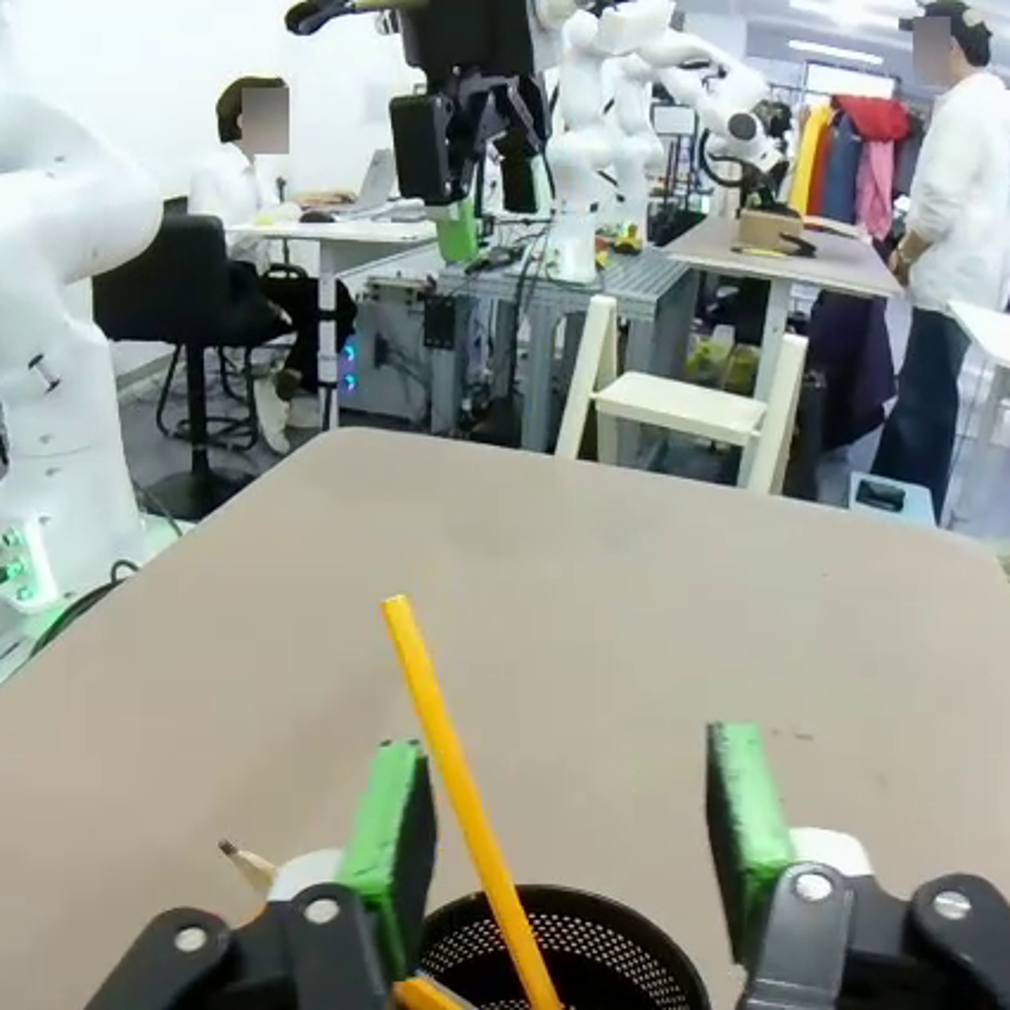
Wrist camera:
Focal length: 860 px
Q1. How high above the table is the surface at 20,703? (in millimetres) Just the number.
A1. 0

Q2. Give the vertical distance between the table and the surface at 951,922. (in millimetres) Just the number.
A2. 197

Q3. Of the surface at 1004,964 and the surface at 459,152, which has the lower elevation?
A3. surface at 1004,964

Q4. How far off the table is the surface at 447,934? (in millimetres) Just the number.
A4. 88

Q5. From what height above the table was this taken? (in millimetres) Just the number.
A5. 274

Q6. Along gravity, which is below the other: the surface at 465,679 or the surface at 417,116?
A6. surface at 465,679

